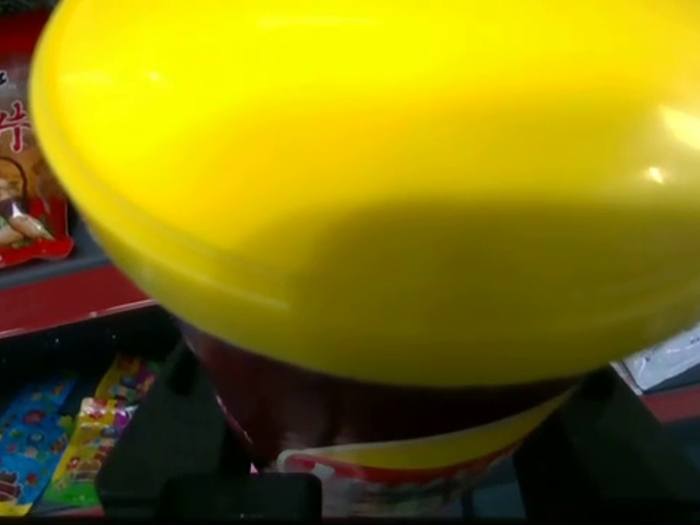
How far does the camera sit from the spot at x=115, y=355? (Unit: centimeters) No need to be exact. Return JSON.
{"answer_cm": 84}
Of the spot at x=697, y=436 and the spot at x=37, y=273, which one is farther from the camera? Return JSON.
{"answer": "spot at x=697, y=436"}
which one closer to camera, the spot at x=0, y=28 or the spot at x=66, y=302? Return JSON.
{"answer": "spot at x=66, y=302"}
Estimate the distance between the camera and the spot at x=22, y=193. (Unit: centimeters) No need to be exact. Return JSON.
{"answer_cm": 41}
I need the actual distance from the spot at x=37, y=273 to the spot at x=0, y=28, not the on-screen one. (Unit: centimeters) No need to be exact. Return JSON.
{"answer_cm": 27}
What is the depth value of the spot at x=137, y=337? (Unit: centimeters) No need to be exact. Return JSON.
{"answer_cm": 85}
